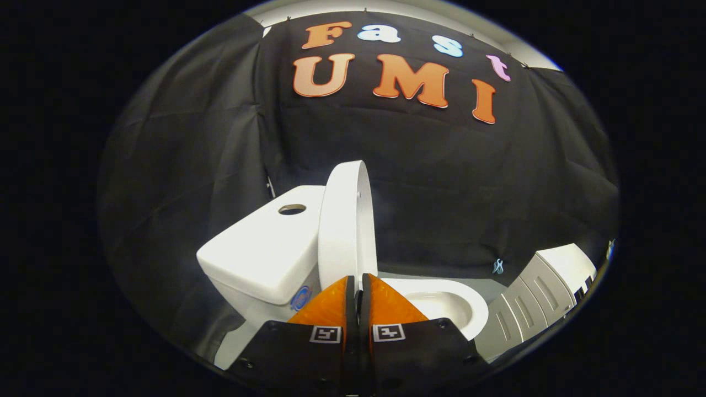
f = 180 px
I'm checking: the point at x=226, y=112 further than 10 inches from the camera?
yes
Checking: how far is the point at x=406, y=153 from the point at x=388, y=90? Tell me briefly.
Close to 16.1 inches.
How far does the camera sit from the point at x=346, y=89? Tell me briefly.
The camera is 29.8 inches from the point at x=346, y=89.
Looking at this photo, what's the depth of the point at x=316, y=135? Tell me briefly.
About 35.2 inches from the camera.
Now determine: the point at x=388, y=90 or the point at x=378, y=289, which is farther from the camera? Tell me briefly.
the point at x=388, y=90
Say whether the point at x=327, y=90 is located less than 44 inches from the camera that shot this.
yes
